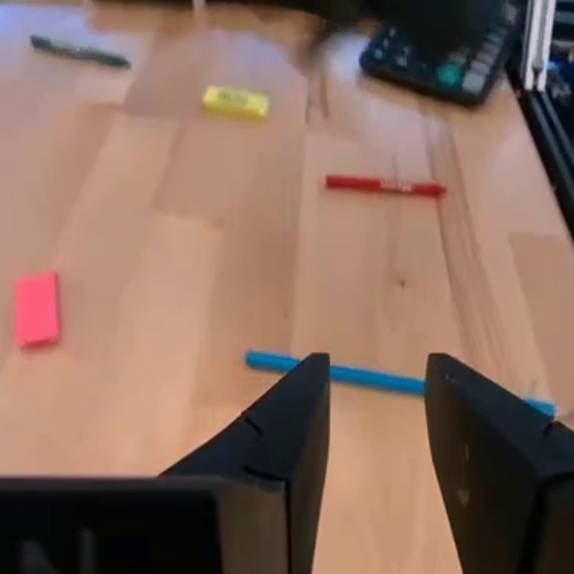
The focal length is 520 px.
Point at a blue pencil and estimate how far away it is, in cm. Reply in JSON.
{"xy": [268, 361], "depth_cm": 26.5}
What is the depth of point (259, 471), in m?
0.061
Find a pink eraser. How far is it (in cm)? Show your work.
Pixel: (37, 313)
Edges: (15, 308), (58, 308)
Size in pixels = 58 - 15 = 43 px
Physical size ~ 2.2 cm
Distance = focal length * physical size / size in pixels = 520 * 2.2 / 43 = 26.6 cm
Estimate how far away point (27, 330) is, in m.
0.261
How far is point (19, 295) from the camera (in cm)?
27.4
